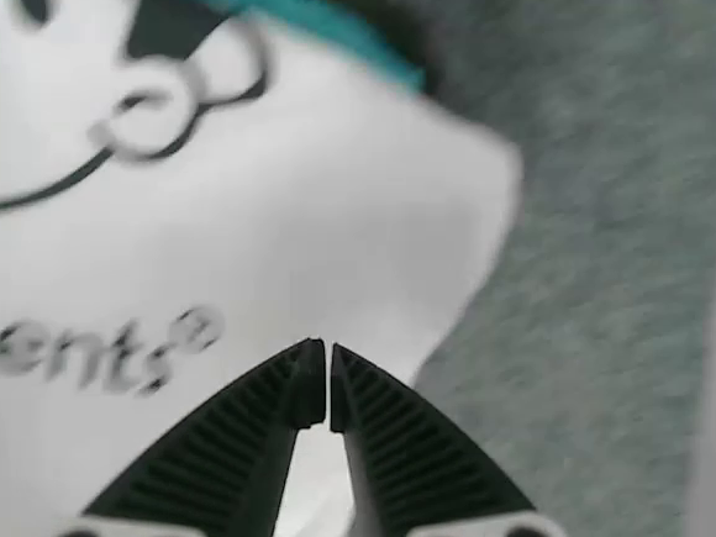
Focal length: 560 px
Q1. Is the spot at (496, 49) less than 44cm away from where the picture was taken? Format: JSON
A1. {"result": true}

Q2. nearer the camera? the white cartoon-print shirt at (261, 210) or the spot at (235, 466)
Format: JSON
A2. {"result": "spot at (235, 466)"}

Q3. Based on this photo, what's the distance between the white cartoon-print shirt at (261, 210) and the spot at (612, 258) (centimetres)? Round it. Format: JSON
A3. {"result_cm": 16}

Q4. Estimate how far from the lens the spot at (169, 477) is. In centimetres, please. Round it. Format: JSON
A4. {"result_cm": 9}

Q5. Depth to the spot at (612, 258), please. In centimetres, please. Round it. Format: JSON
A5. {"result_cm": 26}

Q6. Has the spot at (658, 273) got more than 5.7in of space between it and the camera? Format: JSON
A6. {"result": true}

